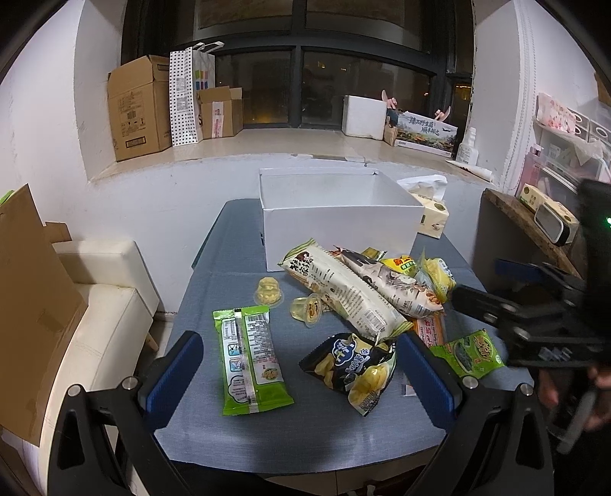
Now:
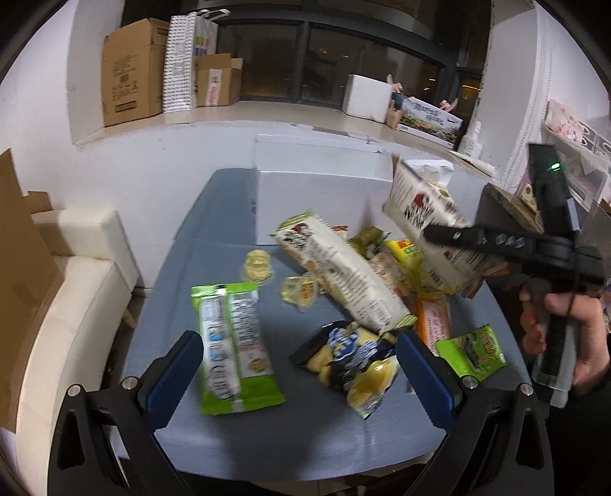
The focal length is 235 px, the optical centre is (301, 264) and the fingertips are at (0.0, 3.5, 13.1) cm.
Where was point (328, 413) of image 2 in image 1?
[332, 411]
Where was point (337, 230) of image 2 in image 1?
[335, 254]
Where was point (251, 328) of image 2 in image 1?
[264, 344]
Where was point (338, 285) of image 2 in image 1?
[339, 301]
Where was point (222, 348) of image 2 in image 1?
[240, 361]
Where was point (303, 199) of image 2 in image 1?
[304, 229]
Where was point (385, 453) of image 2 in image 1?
[383, 449]
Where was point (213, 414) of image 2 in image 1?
[233, 415]
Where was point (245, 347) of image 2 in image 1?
[259, 359]
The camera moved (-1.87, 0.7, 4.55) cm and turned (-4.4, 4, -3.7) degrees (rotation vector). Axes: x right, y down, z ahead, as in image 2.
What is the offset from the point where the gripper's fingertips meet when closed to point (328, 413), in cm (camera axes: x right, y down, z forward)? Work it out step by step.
Same point in image 1: (332, 411)
Lens distortion: too large to triangulate
Depth: about 19.4 cm
Right of the camera: about 2.7 cm
Down from the camera: about 14.5 cm
Offset = (right, down, depth) - fingertips = (2.7, 14.5, 19.4) - (0.0, 3.5, 13.1) = (2.7, 11.0, 6.3) cm
Between the fingers? no
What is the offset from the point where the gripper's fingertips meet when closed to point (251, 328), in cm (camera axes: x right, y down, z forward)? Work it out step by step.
Same point in image 1: (264, 344)
Lens distortion: small
With the camera's turn undone = (264, 344) rotated by (4.4, -4, 3.7) degrees = (244, 322)
Shift in x = 244 - 251 = -7 px, too small to triangulate
Depth: about 23.4 cm
Right of the camera: about -5.2 cm
Down from the camera: about 6.7 cm
Offset = (right, down, depth) - fingertips = (-5.2, 6.7, 23.4) - (0.0, 3.5, 13.1) = (-5.2, 3.2, 10.3) cm
Between the fingers? no
